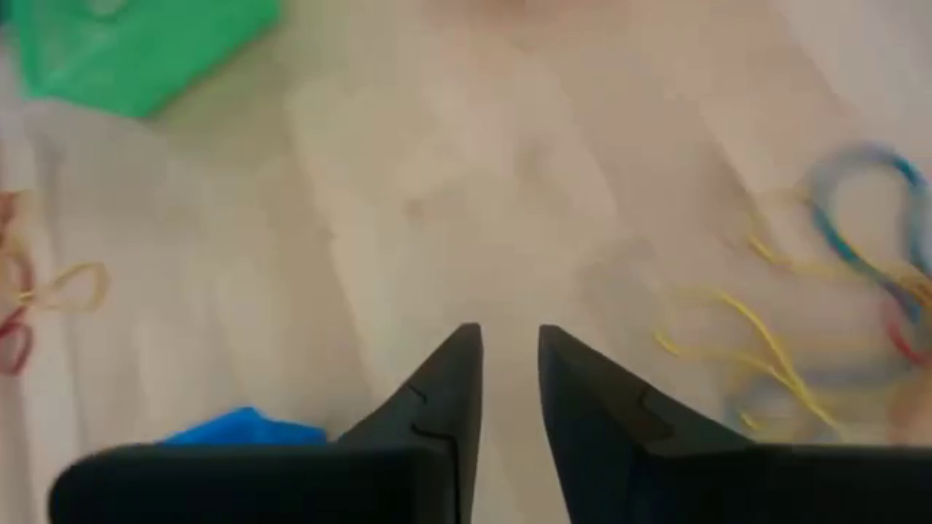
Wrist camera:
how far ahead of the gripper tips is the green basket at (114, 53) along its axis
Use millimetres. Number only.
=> 184
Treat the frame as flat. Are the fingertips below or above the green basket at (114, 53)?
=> below
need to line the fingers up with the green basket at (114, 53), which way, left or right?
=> left
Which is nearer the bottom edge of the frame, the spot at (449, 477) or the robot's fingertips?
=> the spot at (449, 477)
